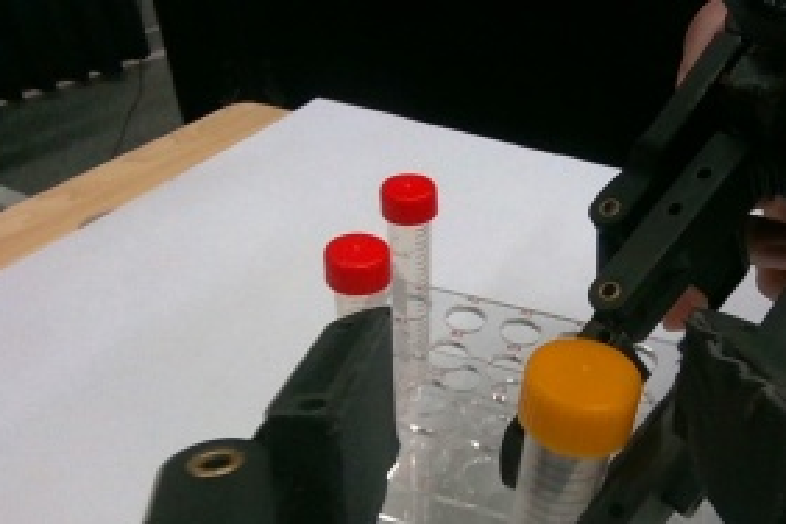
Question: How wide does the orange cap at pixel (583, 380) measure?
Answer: 0.020 metres

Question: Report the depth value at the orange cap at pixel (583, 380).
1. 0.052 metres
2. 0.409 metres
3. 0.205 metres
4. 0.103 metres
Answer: 4. 0.103 metres

